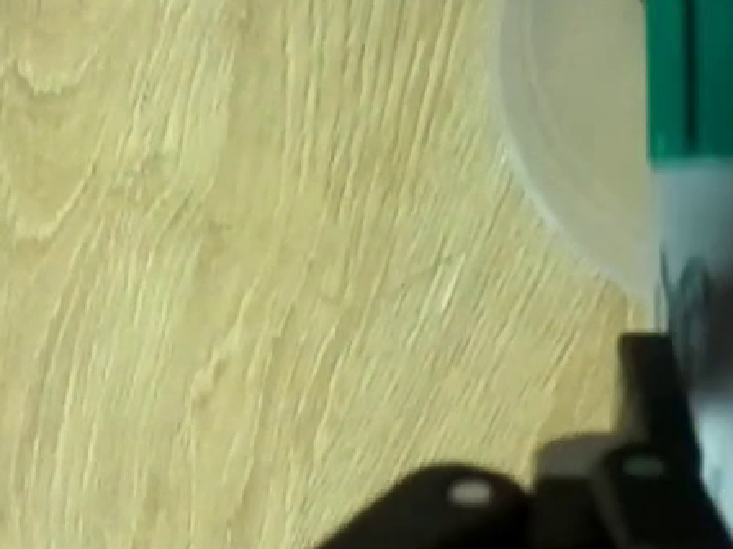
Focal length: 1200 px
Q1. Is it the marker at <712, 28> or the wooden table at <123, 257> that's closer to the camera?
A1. The marker

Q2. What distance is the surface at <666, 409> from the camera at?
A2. 5.5 in

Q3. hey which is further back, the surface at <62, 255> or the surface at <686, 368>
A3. The surface at <62, 255>

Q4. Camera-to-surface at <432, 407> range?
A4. 13.7 in

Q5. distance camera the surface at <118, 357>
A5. 14.0 in

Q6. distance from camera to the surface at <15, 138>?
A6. 12.3 in

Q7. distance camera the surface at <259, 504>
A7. 15.3 in

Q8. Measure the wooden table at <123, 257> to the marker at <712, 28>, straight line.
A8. 7.8 in

